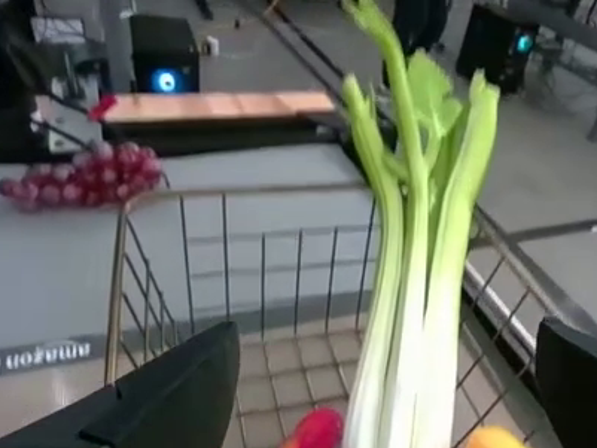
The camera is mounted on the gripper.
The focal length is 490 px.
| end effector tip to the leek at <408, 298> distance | 176 mm |
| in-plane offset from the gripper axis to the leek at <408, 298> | right 22 mm; down 62 mm |
